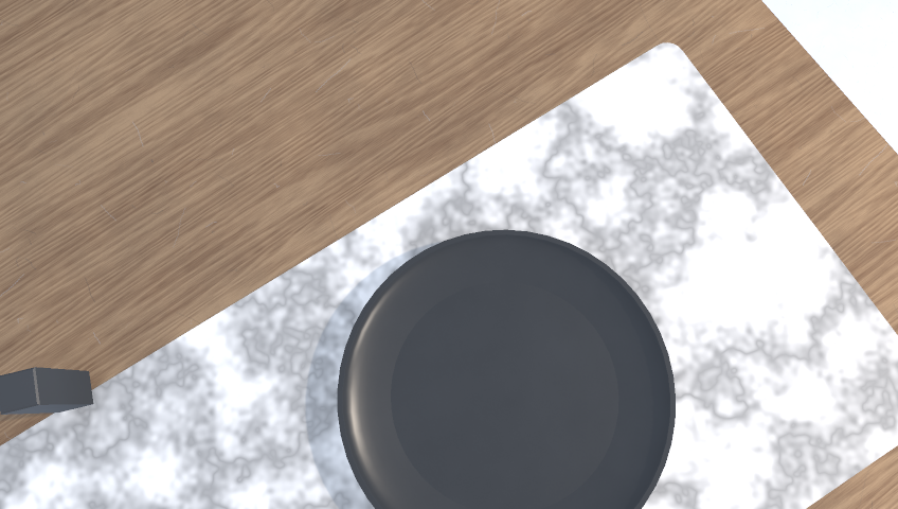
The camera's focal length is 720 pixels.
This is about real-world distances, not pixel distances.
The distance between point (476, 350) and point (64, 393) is 20 centimetres.
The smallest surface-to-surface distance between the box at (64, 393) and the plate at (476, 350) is 13 centimetres.
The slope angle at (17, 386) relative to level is 0 degrees.
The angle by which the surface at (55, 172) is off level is 0 degrees.
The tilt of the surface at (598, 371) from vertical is 90 degrees.
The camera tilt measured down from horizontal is 79 degrees.
